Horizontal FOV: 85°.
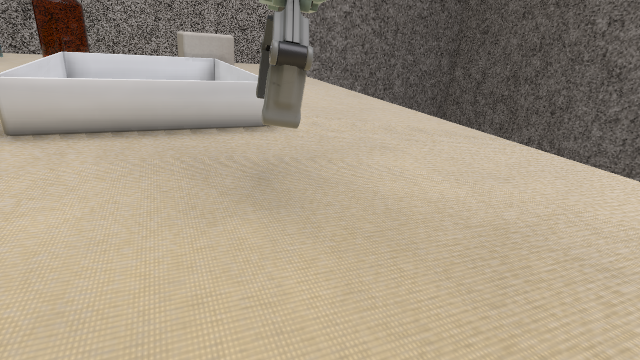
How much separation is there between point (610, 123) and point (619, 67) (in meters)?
0.360

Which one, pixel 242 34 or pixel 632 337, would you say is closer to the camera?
pixel 632 337

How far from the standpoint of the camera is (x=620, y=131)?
2317mm

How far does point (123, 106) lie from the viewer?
0.465m

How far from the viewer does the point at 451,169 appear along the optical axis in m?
0.428

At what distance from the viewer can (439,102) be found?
12.178 ft

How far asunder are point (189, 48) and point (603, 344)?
96.4 cm

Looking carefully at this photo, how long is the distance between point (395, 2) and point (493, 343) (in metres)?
3.412

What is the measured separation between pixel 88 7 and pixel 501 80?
3197 mm

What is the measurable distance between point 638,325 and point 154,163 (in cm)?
40.9

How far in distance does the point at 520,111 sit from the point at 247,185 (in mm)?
3192

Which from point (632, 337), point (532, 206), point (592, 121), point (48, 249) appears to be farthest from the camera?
point (592, 121)

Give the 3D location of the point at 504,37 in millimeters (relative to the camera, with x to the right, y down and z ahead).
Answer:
(1582, -1222, 3024)

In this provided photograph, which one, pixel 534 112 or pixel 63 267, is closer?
pixel 63 267

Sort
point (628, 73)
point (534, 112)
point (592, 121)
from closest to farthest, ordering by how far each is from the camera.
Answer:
1. point (628, 73)
2. point (592, 121)
3. point (534, 112)

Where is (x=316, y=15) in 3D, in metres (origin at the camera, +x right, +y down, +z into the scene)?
(-0.029, -1.341, 2.876)

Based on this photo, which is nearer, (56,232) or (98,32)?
(56,232)

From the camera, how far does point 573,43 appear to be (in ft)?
8.300

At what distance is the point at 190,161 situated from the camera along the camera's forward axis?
390mm

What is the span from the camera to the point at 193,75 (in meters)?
0.925

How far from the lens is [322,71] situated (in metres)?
3.071

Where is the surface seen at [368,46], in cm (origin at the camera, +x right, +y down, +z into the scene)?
(43.4, -119.5, 315.8)

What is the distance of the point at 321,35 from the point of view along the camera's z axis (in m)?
2.952
